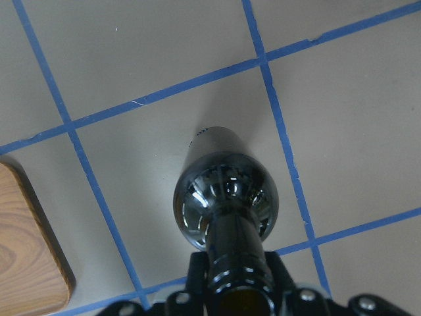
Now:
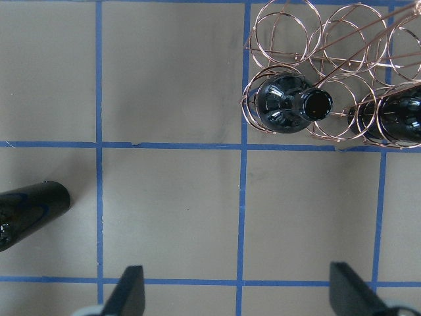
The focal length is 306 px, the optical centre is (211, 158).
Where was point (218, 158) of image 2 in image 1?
out of view
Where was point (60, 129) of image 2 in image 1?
[200, 56]
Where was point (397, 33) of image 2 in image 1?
out of view
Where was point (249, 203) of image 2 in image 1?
out of view
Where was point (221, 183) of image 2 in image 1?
out of view
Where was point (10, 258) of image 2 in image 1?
[187, 252]
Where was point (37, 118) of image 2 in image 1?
[164, 51]
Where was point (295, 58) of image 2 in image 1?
out of view
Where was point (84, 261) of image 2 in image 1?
[285, 224]
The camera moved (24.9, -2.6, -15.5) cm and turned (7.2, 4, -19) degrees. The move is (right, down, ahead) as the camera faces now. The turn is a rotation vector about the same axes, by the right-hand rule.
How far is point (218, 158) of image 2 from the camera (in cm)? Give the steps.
In image 1: out of view, so can't triangulate
Estimated depth ≈ 51.9 cm
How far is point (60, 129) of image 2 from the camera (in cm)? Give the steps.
In image 1: (200, 56)
Lens distortion: small
Corrected for the turn = (200, 56) rotated by (-7.2, -4, 19) degrees = (206, 95)
Shift in x = 206 − 60 = 146 px
Pixels from centre = 206 − 211 = -5 px
Depth = (focal length × move right − pixels from centre × move ahead) / shift = (306 × 24.9 − (-5) × (-15.5)) / 146 = (7619.4 − 77.5) / 146 = 7541.9 / 146 = 51.7 cm
